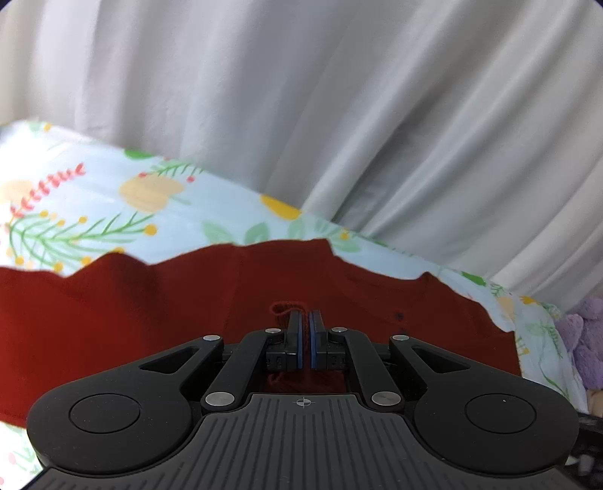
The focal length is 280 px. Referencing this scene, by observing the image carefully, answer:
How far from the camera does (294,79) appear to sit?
28.8 cm

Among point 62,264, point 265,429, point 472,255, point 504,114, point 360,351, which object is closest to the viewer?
point 265,429

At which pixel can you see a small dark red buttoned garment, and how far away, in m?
[112, 313], 0.170 m

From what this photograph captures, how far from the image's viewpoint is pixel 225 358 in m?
0.09

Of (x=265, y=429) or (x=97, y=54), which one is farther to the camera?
(x=97, y=54)

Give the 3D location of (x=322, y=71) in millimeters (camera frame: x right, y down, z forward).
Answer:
(25, -209, 284)

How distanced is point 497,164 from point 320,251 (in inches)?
12.63

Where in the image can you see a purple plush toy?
[582, 339]

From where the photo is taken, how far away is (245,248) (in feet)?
0.91

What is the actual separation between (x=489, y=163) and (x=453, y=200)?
3.48 inches

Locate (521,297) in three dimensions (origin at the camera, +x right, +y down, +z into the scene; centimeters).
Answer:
(47.5, 10.6, 46.5)

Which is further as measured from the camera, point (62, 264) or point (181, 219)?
point (181, 219)

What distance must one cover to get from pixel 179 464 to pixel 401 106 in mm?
352

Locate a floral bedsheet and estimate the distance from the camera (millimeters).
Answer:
[112,203], 248 millimeters

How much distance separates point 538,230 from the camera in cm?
42.5

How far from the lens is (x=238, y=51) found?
25.4cm

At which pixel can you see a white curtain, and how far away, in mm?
(339, 112), 317 mm

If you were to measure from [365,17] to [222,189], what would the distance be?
0.27 metres

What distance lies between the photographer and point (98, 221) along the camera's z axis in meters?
0.23

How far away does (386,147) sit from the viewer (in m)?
0.36

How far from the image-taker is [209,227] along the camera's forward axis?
0.930 feet
